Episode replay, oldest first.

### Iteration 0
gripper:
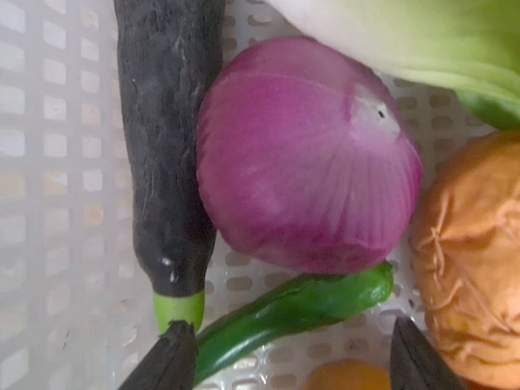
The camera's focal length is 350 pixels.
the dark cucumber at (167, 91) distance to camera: 10.9 centimeters
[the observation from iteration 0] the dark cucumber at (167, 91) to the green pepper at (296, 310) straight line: 8.7 centimeters

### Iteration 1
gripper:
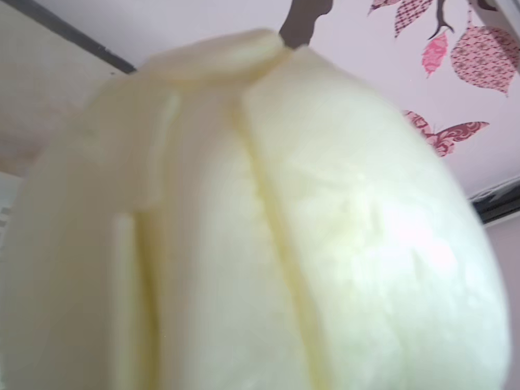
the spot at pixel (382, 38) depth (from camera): 48.0 centimeters
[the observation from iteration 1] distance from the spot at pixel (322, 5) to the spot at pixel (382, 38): 10.6 centimeters
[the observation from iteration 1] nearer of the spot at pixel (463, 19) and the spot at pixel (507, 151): the spot at pixel (463, 19)
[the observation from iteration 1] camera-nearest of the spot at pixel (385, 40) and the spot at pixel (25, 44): the spot at pixel (25, 44)
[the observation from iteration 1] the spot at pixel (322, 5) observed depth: 44.4 centimeters
